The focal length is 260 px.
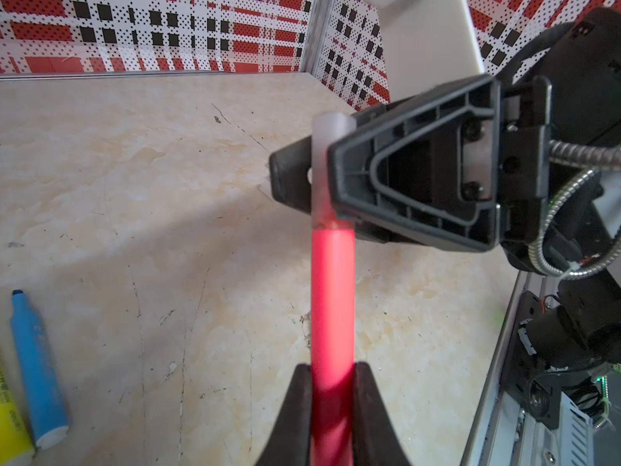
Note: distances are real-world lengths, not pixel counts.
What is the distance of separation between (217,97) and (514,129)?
0.55 metres

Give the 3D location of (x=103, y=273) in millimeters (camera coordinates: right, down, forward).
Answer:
(-197, 37, 268)

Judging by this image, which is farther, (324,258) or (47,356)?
(47,356)

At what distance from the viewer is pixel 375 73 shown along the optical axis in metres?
0.68

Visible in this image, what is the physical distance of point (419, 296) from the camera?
35.9 cm

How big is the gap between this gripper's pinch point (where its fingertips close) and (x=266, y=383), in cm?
17.6

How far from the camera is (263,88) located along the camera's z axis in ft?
2.01

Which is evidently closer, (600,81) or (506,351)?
(600,81)

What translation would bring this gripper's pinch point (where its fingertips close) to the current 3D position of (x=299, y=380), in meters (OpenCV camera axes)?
(-0.011, -0.006, -0.012)

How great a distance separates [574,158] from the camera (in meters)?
0.10

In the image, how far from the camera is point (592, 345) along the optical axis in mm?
268

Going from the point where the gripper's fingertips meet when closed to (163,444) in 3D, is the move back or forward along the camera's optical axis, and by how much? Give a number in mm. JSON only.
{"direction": "forward", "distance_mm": 109}

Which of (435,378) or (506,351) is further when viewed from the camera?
(506,351)

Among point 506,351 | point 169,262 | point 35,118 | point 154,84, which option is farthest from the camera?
point 154,84

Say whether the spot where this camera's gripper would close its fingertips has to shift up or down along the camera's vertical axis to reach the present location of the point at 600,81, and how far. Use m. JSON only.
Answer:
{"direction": "up", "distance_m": 0.121}

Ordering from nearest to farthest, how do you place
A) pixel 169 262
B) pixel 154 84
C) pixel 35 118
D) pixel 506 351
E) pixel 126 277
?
pixel 126 277 → pixel 169 262 → pixel 506 351 → pixel 35 118 → pixel 154 84

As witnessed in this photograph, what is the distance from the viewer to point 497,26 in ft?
1.57

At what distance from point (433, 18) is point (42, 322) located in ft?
1.11

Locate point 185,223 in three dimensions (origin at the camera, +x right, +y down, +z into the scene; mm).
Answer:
(-149, -11, 329)

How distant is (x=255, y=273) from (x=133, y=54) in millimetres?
509

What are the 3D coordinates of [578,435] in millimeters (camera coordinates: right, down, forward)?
(319, 226, 287)

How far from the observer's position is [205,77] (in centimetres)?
56.7

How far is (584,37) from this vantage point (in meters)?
0.12

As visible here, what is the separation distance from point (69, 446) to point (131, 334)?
2.86 inches

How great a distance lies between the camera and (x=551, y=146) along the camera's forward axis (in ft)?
0.34

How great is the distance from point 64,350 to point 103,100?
0.36m

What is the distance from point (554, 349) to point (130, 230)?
52.4 cm
